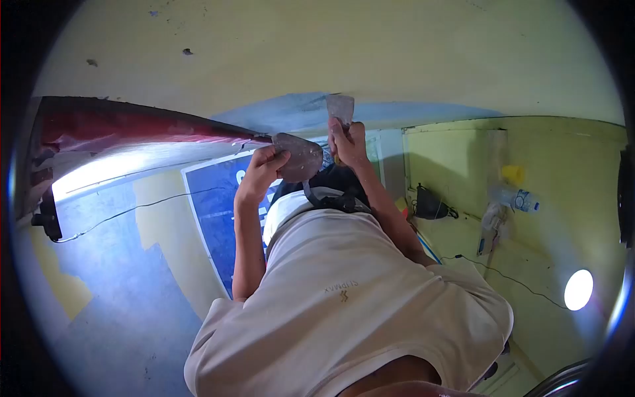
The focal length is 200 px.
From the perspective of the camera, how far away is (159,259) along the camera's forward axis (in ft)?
4.23

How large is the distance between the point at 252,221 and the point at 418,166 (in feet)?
5.77

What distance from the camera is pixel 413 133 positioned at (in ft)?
5.73

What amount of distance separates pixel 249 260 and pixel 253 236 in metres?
0.05

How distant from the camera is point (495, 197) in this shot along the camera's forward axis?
764 mm

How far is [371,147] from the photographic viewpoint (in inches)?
75.38

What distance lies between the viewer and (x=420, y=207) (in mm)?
1667

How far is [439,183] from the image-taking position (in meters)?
1.41

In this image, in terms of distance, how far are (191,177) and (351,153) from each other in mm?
2191

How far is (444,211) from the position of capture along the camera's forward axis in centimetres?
134.5

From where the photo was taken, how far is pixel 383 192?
421 millimetres

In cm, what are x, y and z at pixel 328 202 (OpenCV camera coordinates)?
(0.9, 1.0, 42.6)

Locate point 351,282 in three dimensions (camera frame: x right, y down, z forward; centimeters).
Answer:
(3.1, 9.7, 21.7)

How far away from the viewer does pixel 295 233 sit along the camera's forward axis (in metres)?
0.37

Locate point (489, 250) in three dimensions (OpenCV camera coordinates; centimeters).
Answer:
(96.3, 31.4, 86.8)
